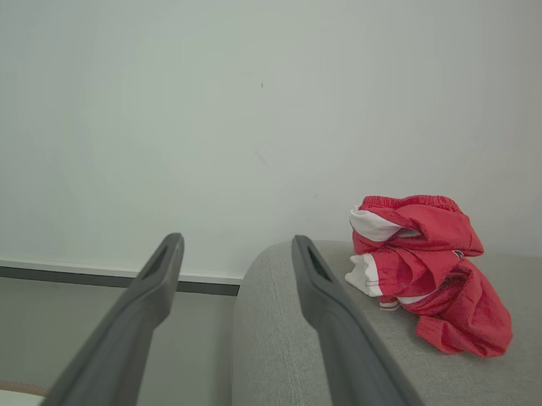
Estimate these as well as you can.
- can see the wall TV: no
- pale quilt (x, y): not in the image
- the point at (x=77, y=30) camera range: 53.3 centimeters
- whole clothing pixel: (x=423, y=271)
